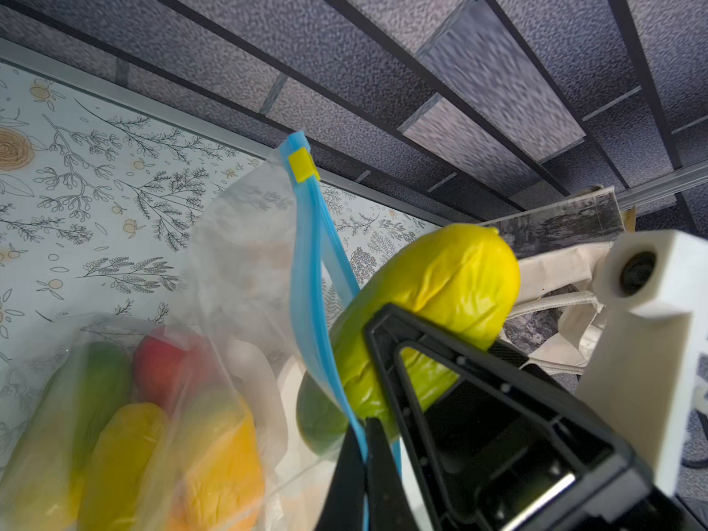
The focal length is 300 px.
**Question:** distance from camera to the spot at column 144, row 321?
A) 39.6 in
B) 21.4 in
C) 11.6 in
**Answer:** C) 11.6 in

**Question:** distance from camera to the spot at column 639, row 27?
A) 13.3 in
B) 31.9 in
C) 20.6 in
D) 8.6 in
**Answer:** A) 13.3 in

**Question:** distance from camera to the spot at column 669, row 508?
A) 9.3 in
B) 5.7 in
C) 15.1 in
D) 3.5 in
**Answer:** D) 3.5 in

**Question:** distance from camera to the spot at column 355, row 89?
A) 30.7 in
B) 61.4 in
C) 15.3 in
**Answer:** C) 15.3 in

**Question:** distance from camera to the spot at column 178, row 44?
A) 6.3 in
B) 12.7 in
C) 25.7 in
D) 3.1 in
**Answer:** B) 12.7 in

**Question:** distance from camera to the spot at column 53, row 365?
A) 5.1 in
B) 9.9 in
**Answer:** B) 9.9 in

